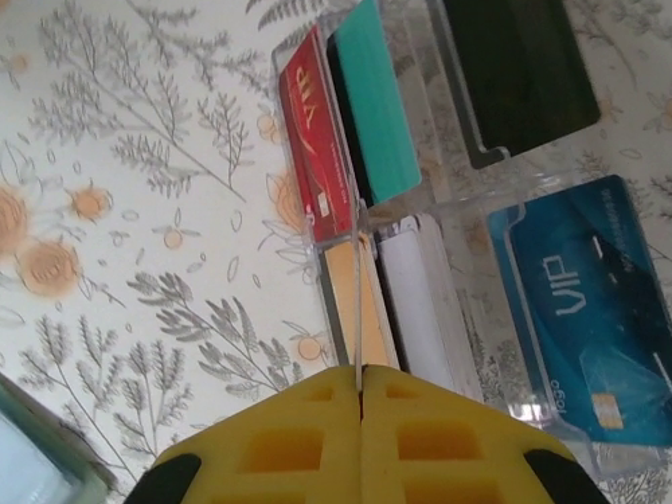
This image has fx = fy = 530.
How wide do my fingers need to spread to hold the blue card marked VIP @ 589,296?
4.4 centimetres.
I want to know how far the blue card marked VIP @ 589,296 is from the camera.
17.2 centimetres.
How long do you think the blue card marked VIP @ 589,296 is?
8.3 centimetres.
